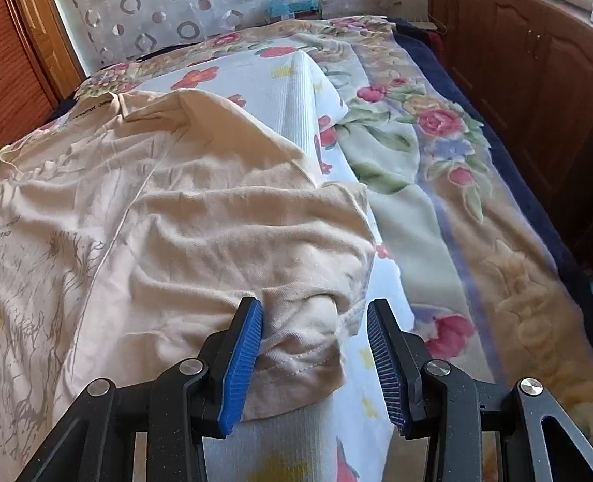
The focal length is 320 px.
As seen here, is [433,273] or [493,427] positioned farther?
[433,273]

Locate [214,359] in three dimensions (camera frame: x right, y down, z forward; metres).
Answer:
(-0.024, 0.034, 0.085)

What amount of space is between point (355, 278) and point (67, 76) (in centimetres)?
246.4

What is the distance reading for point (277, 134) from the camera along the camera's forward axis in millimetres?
183

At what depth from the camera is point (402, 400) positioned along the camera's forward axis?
70mm

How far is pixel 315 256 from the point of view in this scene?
0.447ft

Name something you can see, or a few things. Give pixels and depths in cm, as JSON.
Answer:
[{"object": "wooden cabinet", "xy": [549, 46], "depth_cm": 64.4}, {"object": "free sleeve", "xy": [301, 341], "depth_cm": 11.3}]

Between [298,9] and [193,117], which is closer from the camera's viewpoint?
[193,117]

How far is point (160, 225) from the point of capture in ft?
0.52

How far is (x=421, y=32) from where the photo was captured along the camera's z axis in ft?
2.94

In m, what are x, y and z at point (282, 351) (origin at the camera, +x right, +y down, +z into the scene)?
(-0.005, 0.041, 0.112)

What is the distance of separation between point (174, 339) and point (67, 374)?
6.3 cm

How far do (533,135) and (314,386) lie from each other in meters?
1.24

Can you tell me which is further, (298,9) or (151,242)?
(298,9)

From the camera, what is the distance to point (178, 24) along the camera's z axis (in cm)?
158.0

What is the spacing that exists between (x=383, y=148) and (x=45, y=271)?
54.6 cm

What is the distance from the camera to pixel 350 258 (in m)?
0.14

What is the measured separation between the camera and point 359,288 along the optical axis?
137 millimetres
